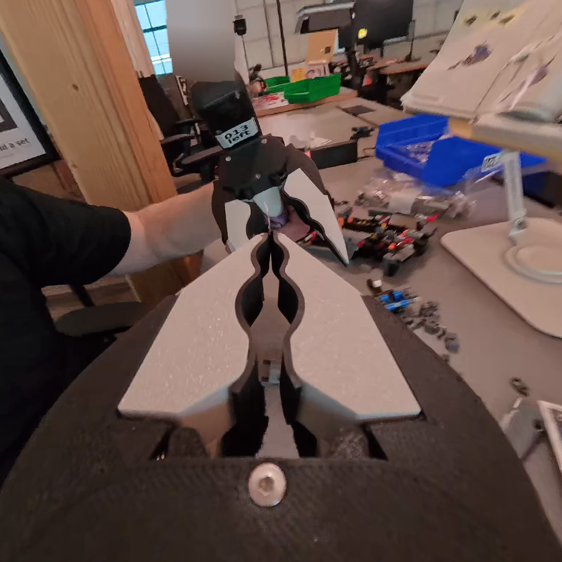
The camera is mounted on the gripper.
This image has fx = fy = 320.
Prompt: Estimate the camera's range to the open instruction booklet at pixel (532, 50).
Response: 35.7cm

Prompt: How much is the distance from point (216, 258) to the open instruction booklet at pixel (532, 50)?
Response: 50.6cm

Prompt: Determine whether point (42, 219) or point (132, 192) is closer to the camera.
Response: Point (42, 219)

Prompt: Distance of point (216, 258) from the lens?
Response: 57.1cm

Prompt: Point (474, 435) from point (262, 211), distance?
Response: 28.4cm

Prompt: Find the distance between point (262, 211) and the camera.
Response: 32.2cm

Prompt: So how far is point (435, 420) from point (309, 296)?
Response: 4.4cm

Prompt: Compared with point (309, 296), is point (474, 435) closer to the camera?
Response: Yes

